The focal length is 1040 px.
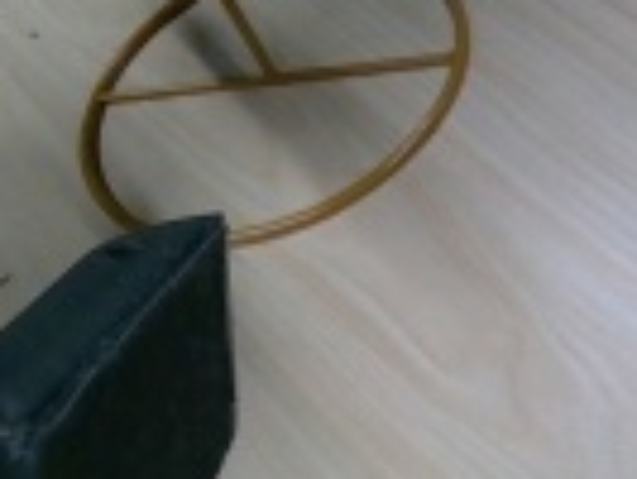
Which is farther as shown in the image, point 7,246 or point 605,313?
point 7,246

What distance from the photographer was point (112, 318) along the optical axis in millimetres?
79

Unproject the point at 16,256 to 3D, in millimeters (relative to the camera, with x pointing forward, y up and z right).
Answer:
(412, -6, -108)

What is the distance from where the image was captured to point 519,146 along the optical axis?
35.0 centimetres

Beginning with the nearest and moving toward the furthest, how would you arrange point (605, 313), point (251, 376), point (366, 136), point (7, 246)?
1. point (605, 313)
2. point (251, 376)
3. point (366, 136)
4. point (7, 246)

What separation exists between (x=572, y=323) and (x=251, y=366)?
0.337ft

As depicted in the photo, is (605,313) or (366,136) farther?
(366,136)

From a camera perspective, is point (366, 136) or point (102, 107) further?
point (102, 107)

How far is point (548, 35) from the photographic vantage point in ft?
1.23

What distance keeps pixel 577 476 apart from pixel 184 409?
0.21 m

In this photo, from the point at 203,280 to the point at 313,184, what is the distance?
28.7 cm

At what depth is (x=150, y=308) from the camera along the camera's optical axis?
8.1 cm

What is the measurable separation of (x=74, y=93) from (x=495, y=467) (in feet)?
0.86

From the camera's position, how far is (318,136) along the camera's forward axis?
1.278ft

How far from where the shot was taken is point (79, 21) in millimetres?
491

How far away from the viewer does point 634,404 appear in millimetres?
279

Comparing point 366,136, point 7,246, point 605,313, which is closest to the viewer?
point 605,313

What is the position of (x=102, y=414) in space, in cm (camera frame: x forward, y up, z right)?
(7.4, -1.2, -1.4)

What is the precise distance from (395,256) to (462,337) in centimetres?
4.1

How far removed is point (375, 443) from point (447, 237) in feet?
0.24

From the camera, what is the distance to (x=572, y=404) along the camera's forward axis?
0.939ft

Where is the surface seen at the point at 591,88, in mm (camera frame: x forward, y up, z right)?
(353, 53, 95)

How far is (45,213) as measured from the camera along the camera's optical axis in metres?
0.42
